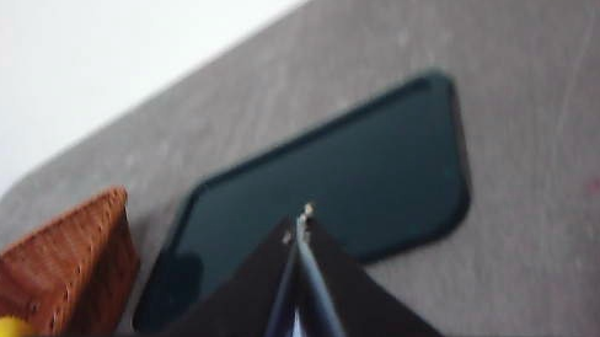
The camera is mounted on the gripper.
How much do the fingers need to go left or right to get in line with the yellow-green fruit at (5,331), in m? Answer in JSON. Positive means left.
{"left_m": 0.196}
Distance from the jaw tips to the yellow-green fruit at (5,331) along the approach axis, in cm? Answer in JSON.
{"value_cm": 19.4}
